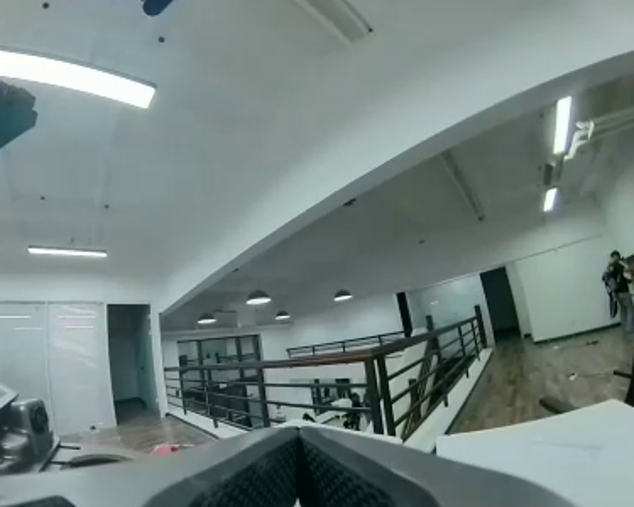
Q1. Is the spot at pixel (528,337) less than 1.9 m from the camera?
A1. No

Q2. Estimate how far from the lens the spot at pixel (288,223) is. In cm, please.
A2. 214.6 cm

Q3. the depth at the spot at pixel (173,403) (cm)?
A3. 398.8 cm

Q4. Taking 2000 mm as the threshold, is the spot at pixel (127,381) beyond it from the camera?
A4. Yes

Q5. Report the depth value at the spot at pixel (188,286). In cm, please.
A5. 347.2 cm

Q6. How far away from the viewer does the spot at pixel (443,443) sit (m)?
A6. 0.567 m

